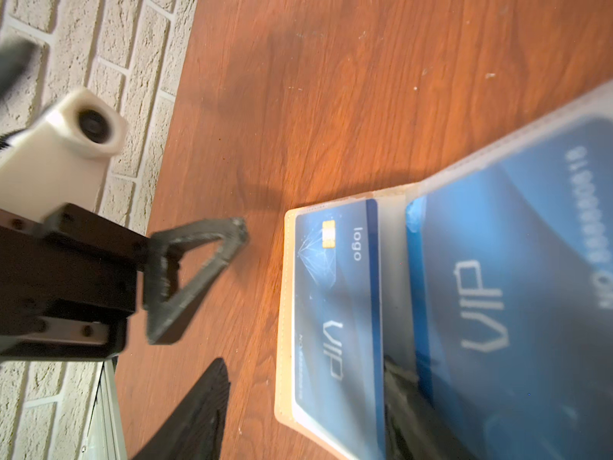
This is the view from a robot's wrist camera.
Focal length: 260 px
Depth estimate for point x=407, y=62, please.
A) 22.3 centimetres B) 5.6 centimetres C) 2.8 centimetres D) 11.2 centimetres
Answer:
D)
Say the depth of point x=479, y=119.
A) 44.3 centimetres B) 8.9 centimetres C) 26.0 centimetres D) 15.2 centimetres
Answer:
B)
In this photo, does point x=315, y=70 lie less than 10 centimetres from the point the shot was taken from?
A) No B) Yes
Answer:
A)
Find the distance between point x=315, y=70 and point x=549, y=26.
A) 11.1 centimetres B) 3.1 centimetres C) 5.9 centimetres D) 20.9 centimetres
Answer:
A)
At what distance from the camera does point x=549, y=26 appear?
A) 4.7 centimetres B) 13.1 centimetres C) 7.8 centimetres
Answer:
C)
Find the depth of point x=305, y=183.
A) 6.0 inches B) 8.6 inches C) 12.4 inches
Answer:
A)
